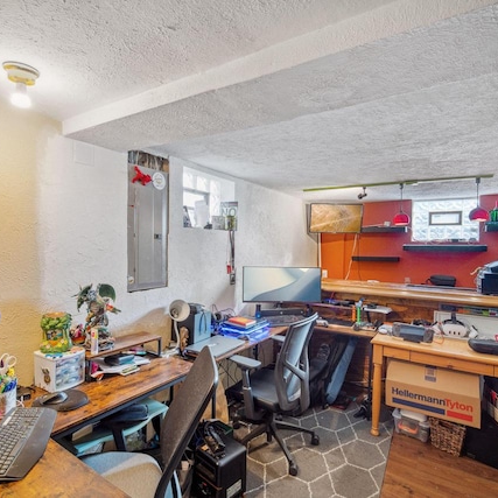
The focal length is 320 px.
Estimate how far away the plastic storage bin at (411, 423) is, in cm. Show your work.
Opposite edges: (393, 415), (430, 430)
True size ≈ 31.3 cm
Apparent size = √((430 - 393)² + (430 - 415)²) = 40 px
Depth = focal length · true size / apparent size = 320 · 31.3 / 40 = 250.4 cm
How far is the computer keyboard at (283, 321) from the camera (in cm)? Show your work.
Opposite edges: (265, 320), (303, 317)
True size ≈ 39.1 cm
Apparent size = √((303 - 265)² + (320 - 317)²) = 38 px
Depth = focal length · true size / apparent size = 320 · 39.1 / 38 = 329.3 cm
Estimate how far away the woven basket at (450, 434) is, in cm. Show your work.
Opposite edges: (429, 431), (464, 441)
True size ≈ 26.6 cm
Apparent size = √((464 - 429)² + (441 - 431)²) = 36 px
Depth = focal length · true size / apparent size = 320 · 26.6 / 36 = 236.4 cm
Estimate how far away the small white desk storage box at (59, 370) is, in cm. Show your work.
Opposite edges: (34, 369), (85, 369)
True size ≈ 26.1 cm
Apparent size = 85 - 34 = 51 px
Depth = focal length · true size / apparent size = 320 · 26.1 / 51 = 163.8 cm
